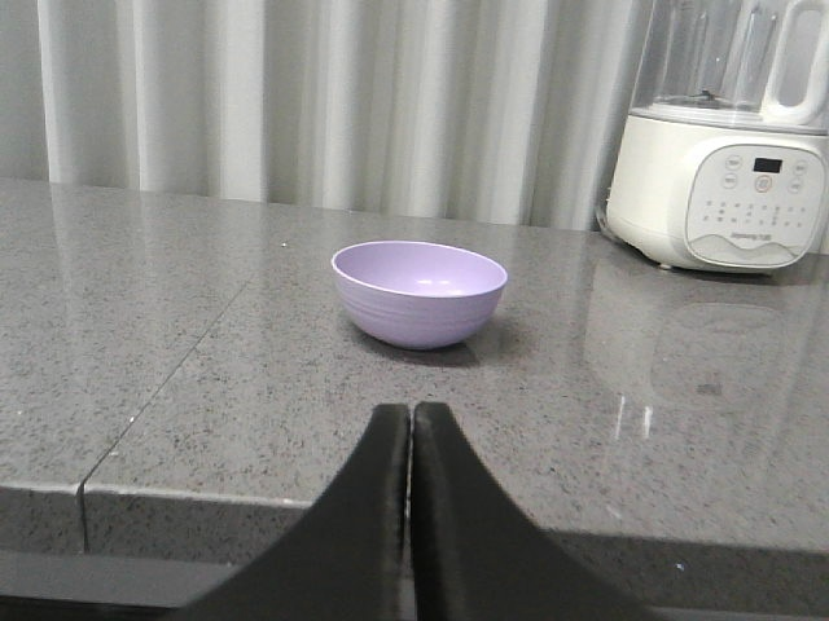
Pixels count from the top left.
Q1. Please estimate how far the lavender bowl lies ahead of the gripper tips along its pointing axis. (Unit: centimetres)
A1. 41.4 centimetres

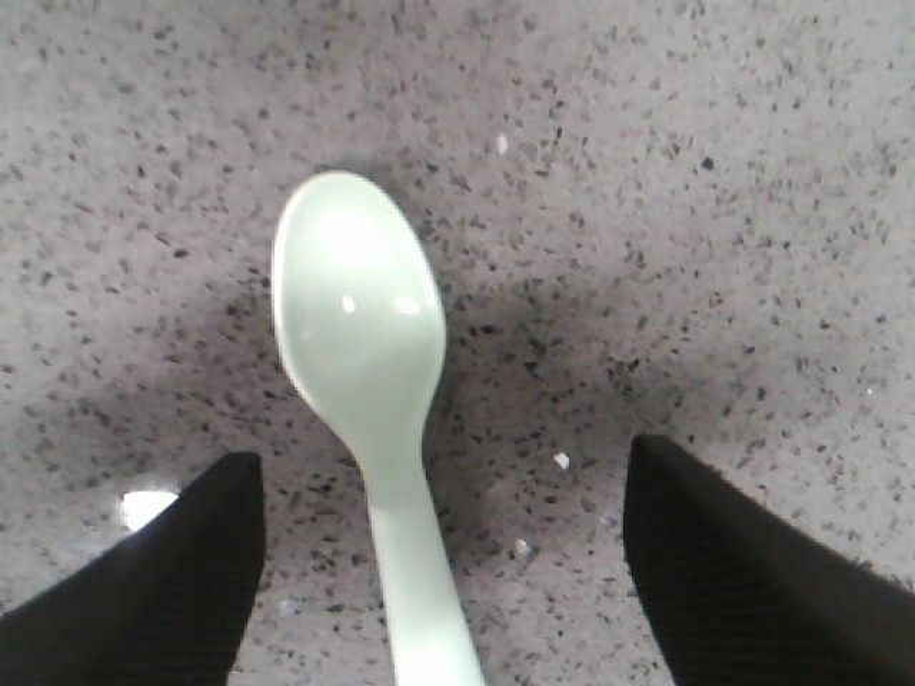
Q2. Please estimate how far the spoon lies ahead of the gripper tips along its pointing axis. (Unit: centimetres)
A2. 3.2 centimetres

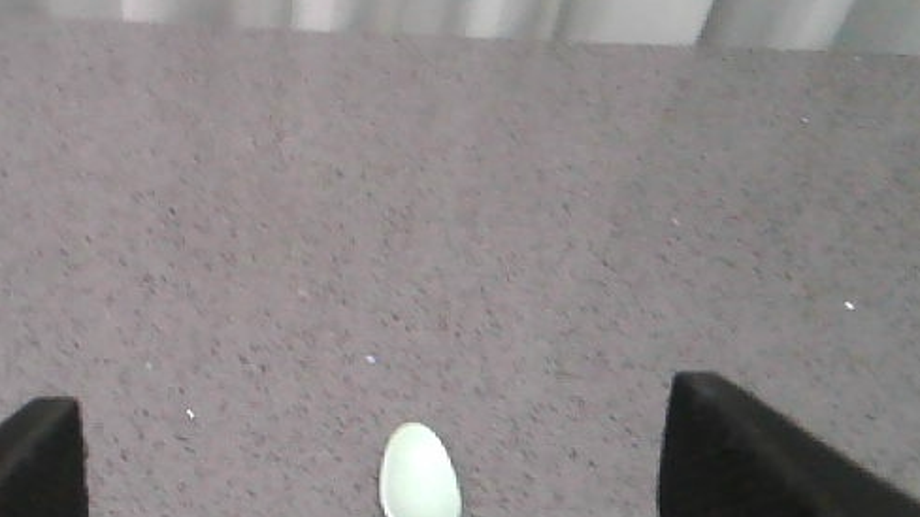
Q3. Please estimate how far the spoon lies ahead of the gripper tips along its pointing axis. (Unit: centimetres)
A3. 22.0 centimetres

